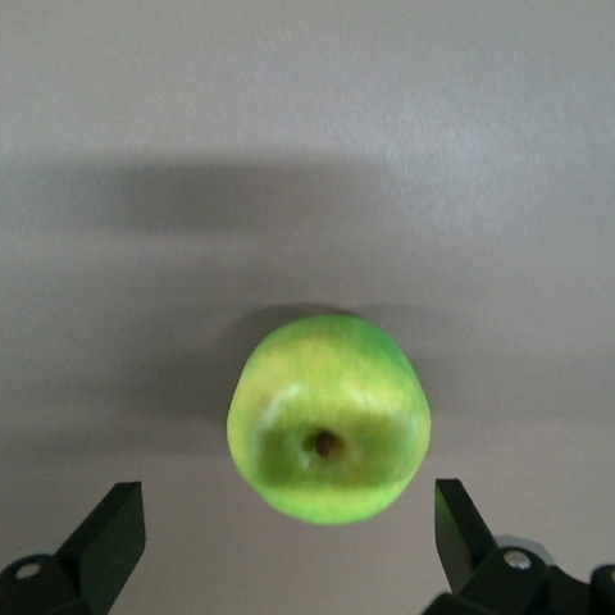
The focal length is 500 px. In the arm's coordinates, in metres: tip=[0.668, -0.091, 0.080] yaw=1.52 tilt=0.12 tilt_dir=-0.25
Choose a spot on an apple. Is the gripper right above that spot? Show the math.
Apple: pixel (328, 415)
Spot straight below the gripper: (292, 462)
Error right in the picture ≈ 0.014 m
Error up in the picture ≈ 0.019 m
Picture right, in the arm's axes = (cos(yaw), sin(yaw)) = (cos(1.52), sin(1.52)) = (0.051, 0.999)
Picture up, in the arm's axes = (-sin(yaw), cos(yaw)) = (-0.999, 0.051)
Move = error right × picture right + error up × picture up = 0.014 × (0.051, 0.999) + 0.019 × (-0.999, 0.051) = (-0.018, 0.015) m
Goal = tip + move = (0.668, -0.091) + (-0.018, 0.015) = (0.650, -0.076) m
Length of the move = √((-0.018)² + 0.015²) = 0.023 m
Lined up (within 0.02 m)? 0.023 ≥ 0.02, so no
